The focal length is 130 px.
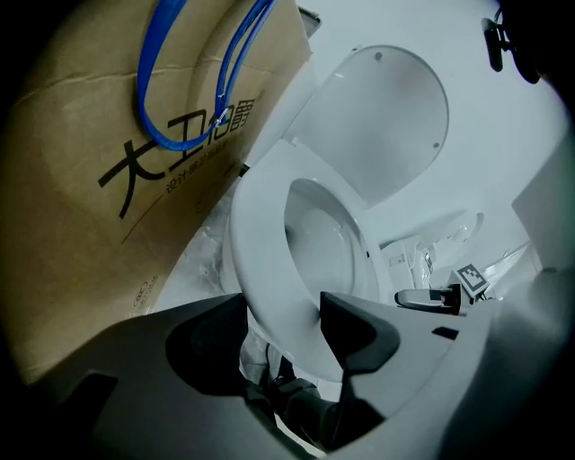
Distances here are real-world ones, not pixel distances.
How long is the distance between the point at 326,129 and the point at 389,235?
0.940m

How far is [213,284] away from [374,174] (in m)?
0.650

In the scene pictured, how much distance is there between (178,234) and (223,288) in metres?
0.261

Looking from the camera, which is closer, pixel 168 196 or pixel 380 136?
pixel 168 196

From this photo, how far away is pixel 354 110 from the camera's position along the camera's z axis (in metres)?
0.242

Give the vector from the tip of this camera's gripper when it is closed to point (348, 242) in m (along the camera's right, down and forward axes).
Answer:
(0.172, -0.011, 0.269)

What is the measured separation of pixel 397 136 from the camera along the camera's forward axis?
25.4 cm

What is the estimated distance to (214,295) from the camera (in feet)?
1.407

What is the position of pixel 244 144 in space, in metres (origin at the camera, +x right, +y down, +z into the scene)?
(-0.152, -0.302, 0.434)

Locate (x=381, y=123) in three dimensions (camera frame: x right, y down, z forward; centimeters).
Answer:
(23.3, -25.8, 24.6)

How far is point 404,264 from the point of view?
0.669 m

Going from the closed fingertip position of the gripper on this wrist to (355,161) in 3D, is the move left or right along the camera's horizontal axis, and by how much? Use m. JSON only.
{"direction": "right", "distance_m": 0.182}

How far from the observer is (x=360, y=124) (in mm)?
262

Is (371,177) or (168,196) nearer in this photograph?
(168,196)

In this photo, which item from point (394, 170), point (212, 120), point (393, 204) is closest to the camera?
point (212, 120)

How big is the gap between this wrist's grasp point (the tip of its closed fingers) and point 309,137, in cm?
35.4

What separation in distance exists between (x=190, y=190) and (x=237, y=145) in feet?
0.720

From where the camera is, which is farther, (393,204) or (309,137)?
(393,204)

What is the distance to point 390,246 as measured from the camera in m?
0.861

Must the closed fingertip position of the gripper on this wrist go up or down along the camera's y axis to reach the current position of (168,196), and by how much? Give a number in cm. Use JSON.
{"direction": "up", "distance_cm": 10.5}

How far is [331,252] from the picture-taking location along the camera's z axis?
393 millimetres

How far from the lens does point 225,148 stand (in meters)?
0.298

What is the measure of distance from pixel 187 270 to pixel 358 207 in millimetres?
613

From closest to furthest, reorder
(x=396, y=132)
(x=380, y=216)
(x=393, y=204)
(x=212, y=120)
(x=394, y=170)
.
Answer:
1. (x=212, y=120)
2. (x=396, y=132)
3. (x=394, y=170)
4. (x=393, y=204)
5. (x=380, y=216)

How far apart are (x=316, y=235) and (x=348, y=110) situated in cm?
36.1

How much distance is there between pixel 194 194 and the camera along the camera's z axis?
0.288 metres

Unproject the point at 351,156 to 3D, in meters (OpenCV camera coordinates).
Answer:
(0.177, -0.195, 0.328)
